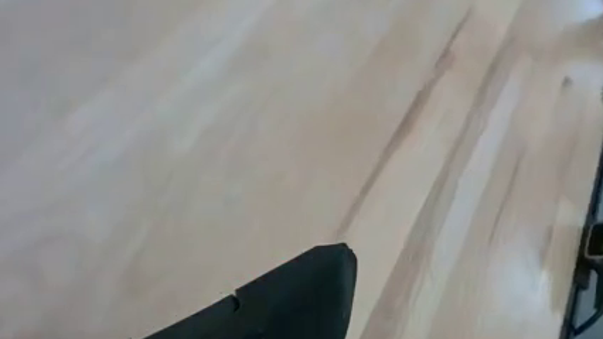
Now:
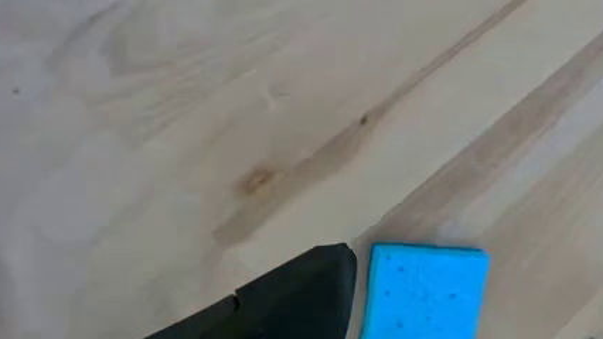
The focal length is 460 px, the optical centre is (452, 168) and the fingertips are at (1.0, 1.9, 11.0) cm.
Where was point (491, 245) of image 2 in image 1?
out of view
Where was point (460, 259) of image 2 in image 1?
out of view
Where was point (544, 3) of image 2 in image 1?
[388, 177]
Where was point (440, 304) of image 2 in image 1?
out of view
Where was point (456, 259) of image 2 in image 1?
out of view
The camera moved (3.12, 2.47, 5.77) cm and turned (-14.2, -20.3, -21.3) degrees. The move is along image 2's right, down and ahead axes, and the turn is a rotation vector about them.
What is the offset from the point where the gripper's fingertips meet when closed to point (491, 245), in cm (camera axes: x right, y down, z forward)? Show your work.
In image 1: out of view, so can't triangulate
Depth by eye ≈ 27.1 cm
Right of the camera = (x - centre x) * depth / focal length = (491 - 452) * 27.1 / 460 = 2.3 cm
Down from the camera = (y - centre y) * depth / focal length = (245 - 168) * 27.1 / 460 = 4.5 cm
From the fingertips = (right, down, depth) - fingertips = (2.3, 4.5, 27.1) - (1.0, 1.9, 11.0) = (1.3, 2.6, 16.1) cm
If I closed now, would that point be between the fingertips? no
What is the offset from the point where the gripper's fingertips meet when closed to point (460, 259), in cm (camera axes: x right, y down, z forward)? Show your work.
In image 1: out of view, so can't triangulate
Depth by eye ≈ 24.7 cm
Right of the camera = (x - centre x) * depth / focal length = (460 - 452) * 24.7 / 460 = 0.4 cm
Down from the camera = (y - centre y) * depth / focal length = (259 - 168) * 24.7 / 460 = 4.9 cm
From the fingertips = (right, down, depth) - fingertips = (0.4, 4.9, 24.7) - (1.0, 1.9, 11.0) = (-0.6, 3.0, 13.7) cm
If I closed now, would that point be between the fingertips? no
